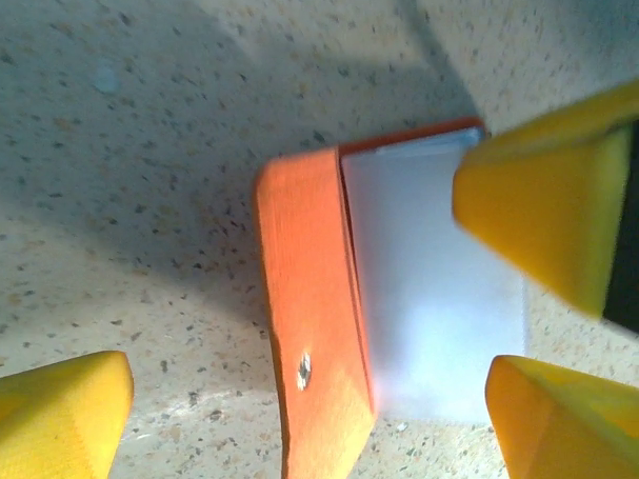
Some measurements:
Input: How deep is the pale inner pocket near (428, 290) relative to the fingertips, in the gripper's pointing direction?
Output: 0.066 m
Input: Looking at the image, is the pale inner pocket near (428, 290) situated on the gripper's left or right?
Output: Right
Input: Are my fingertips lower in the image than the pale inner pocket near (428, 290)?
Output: Yes
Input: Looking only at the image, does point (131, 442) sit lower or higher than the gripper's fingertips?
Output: Lower
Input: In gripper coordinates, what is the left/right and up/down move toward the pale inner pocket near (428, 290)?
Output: 0.048 m to the right, 0.023 m down
